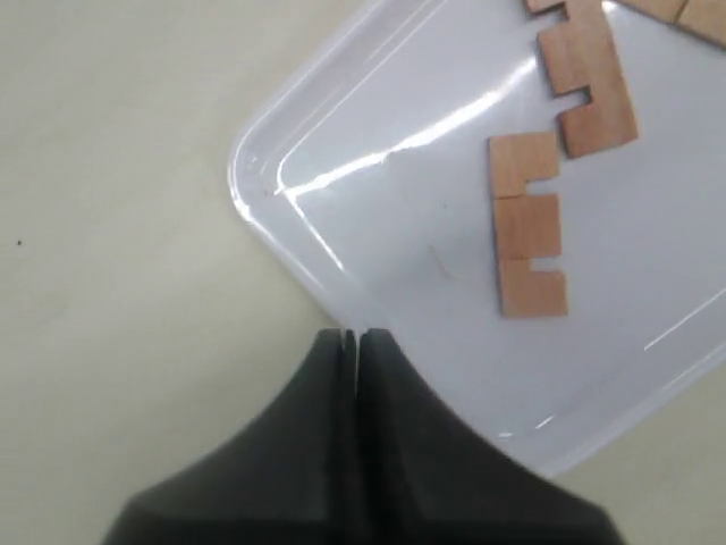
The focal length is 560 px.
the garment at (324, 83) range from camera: not found
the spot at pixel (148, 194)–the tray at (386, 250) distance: 0.107m
